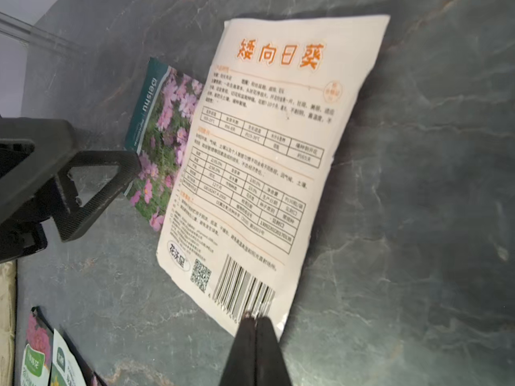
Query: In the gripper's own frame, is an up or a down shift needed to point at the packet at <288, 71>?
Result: up
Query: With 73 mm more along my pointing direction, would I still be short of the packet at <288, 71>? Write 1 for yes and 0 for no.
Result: 1
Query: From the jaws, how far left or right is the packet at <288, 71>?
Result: right by 1.9 cm
